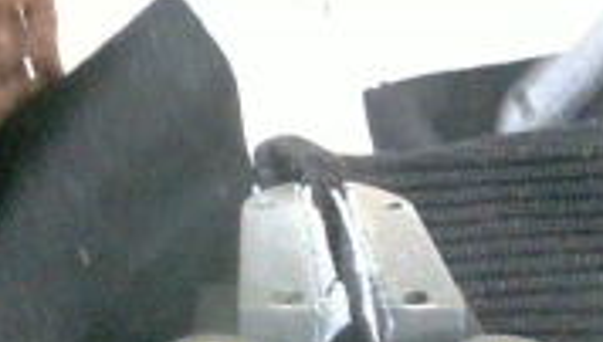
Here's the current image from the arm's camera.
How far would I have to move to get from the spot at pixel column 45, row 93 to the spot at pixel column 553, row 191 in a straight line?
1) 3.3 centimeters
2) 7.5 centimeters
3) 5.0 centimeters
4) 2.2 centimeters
2
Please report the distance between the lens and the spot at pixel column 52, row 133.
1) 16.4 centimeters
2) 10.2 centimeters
2
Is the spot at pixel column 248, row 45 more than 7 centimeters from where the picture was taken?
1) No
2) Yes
2
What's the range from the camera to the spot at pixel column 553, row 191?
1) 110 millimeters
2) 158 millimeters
1
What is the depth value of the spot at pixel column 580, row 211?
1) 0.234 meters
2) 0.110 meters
2
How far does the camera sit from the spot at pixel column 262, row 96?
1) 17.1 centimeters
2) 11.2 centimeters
1
